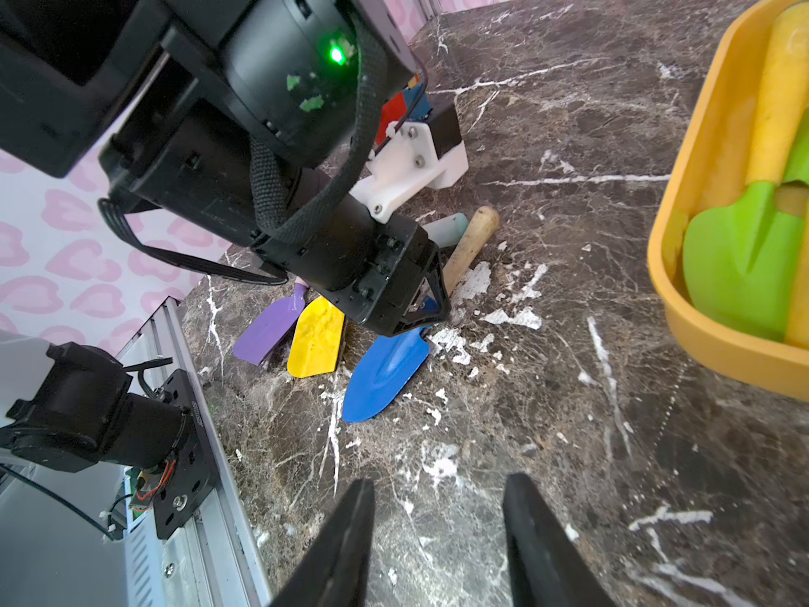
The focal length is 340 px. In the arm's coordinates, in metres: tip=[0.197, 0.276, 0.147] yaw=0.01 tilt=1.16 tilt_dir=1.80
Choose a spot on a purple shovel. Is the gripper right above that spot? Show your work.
Purple shovel: pixel (275, 321)
Spot straight below the gripper: (542, 541)
Error right in the picture ≈ -0.263 m
Error up in the picture ≈ 0.205 m
Picture right, in the arm's axes = (cos(yaw), sin(yaw)) = (cos(0.01), sin(0.01)) = (1.000, 0.010)
Picture up, in the arm's axes = (-sin(yaw), cos(yaw)) = (-0.010, 1.000)
Move = error right × picture right + error up × picture up = -0.263 × (1.000, 0.010) + 0.205 × (-0.010, 1.000) = (-0.265, 0.202) m
New position = tip + move = (0.197, 0.276) + (-0.265, 0.202) = (-0.068, 0.478) m
Distance to move = √((-0.265)² + 0.202²) = 0.333 m
Lined up (within 0.02 m)? 0.333 ≥ 0.02, so no
